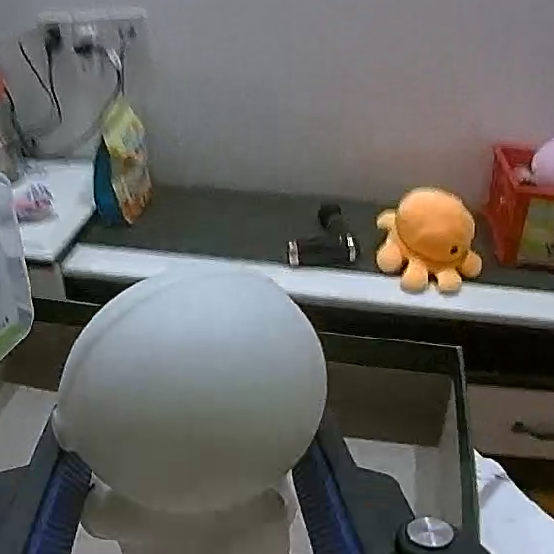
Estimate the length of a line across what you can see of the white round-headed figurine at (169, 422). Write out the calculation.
Physical size ≈ 4.0 cm
Edge pixels: (59, 398), (302, 452)
Apparent size = sqrt((302 - 59)^2 + (452 - 398)^2) = 249 px
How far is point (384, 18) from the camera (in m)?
1.041
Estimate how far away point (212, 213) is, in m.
1.225
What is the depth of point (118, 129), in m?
1.152
